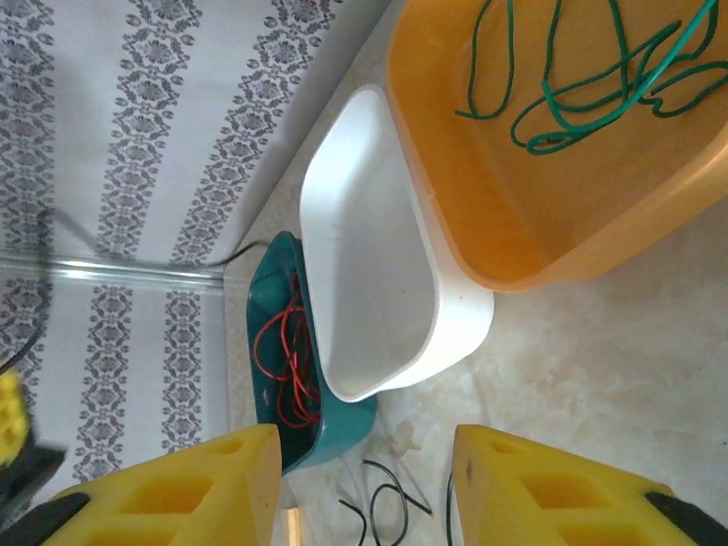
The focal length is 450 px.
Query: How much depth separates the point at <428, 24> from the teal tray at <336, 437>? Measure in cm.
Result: 5.6 cm.
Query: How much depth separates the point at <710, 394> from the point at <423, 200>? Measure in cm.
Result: 8.4 cm.
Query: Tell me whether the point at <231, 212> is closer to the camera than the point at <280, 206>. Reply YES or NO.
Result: NO.
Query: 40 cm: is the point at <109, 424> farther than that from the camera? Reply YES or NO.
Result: YES.
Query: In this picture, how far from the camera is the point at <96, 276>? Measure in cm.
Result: 86.5 cm.
